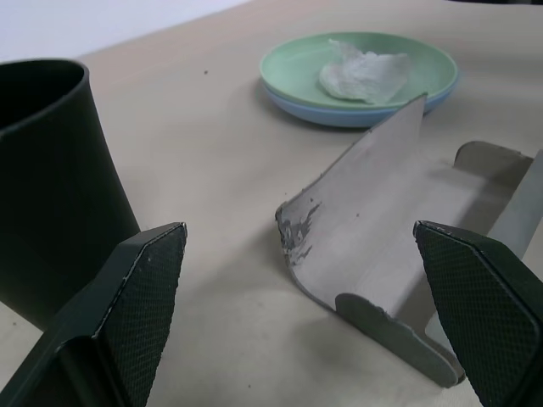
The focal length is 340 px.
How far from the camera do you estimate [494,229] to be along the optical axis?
0.159m

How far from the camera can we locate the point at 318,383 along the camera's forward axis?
0.136 metres

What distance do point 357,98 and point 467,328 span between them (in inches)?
10.33

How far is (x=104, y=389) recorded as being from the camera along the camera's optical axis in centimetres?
5.8

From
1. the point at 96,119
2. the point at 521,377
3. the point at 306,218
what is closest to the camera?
the point at 521,377

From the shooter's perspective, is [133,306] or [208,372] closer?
[133,306]

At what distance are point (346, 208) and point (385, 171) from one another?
0.045 meters

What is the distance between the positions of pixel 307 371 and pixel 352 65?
0.303 m

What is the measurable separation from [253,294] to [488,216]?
0.467 ft

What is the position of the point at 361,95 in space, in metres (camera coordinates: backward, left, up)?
(-0.304, -0.081, 0.101)

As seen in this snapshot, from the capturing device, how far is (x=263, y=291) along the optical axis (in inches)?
6.79

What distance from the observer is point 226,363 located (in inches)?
5.74

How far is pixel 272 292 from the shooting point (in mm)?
171

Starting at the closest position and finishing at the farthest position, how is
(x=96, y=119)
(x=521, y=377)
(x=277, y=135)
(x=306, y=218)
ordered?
(x=521, y=377) < (x=96, y=119) < (x=306, y=218) < (x=277, y=135)

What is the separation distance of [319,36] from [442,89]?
18.0 cm

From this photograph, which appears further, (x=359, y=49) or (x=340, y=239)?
(x=359, y=49)

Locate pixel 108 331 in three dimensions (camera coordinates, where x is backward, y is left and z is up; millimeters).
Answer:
(-57, 28, -22)

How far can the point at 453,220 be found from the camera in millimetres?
193

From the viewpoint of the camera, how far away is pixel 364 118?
26.7 centimetres

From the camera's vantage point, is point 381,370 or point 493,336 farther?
point 381,370

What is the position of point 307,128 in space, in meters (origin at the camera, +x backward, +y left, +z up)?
(-0.292, -0.031, 0.067)

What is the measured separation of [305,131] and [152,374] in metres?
0.244

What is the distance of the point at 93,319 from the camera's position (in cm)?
5.7
